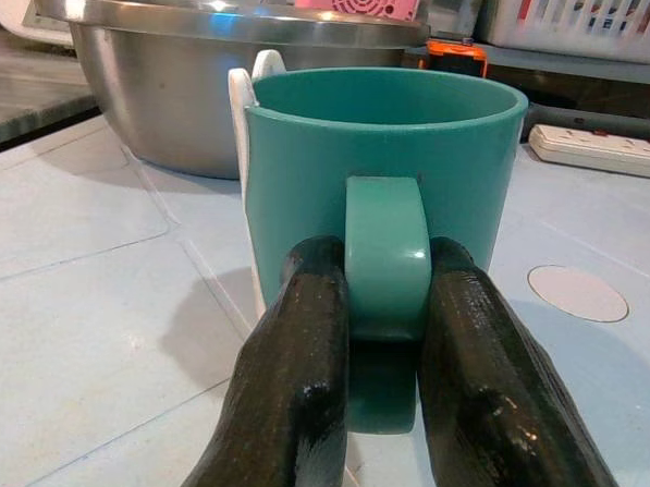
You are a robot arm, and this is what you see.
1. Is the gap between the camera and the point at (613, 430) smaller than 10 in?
yes
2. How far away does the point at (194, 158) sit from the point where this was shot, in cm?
Approximately 28.3 cm.
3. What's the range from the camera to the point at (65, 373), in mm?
Depth: 144 mm.
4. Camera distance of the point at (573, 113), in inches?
17.1 in, roughly.
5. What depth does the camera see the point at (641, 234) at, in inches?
Depth: 11.1 in.
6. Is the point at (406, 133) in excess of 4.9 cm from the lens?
yes
